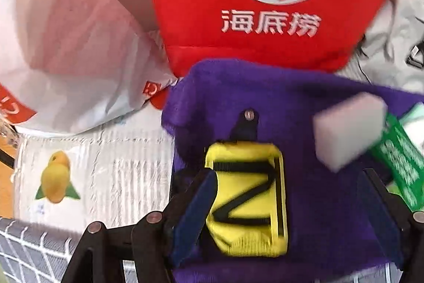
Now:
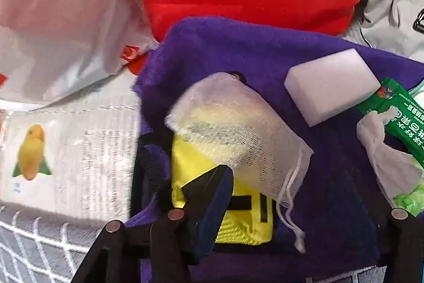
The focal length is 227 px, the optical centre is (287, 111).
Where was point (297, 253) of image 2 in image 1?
[309, 261]
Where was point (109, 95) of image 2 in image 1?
[134, 128]
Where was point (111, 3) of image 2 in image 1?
[134, 44]
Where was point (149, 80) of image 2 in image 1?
[178, 120]
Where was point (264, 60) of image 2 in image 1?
[275, 98]
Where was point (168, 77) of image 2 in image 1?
[193, 116]
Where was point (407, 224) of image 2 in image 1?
on the gripper
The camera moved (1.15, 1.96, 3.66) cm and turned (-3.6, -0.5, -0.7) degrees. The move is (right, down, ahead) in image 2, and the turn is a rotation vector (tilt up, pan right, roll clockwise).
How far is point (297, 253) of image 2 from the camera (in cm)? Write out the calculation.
In image 1: (309, 261)
Lens distortion: too large to triangulate
Depth ≈ 15.1 cm
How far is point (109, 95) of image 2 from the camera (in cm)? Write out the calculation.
In image 1: (134, 128)
Lens distortion: too large to triangulate
Depth ≈ 17.8 cm
